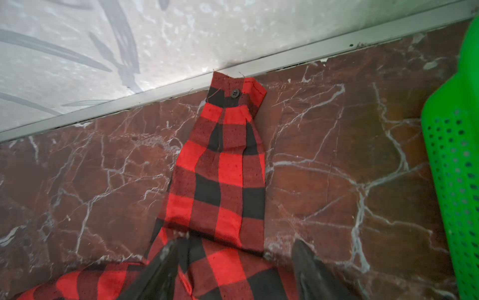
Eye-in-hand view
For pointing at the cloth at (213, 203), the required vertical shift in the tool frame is down.
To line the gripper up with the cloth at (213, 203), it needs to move 2.4 cm left.
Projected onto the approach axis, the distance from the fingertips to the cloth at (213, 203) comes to 11.0 cm.
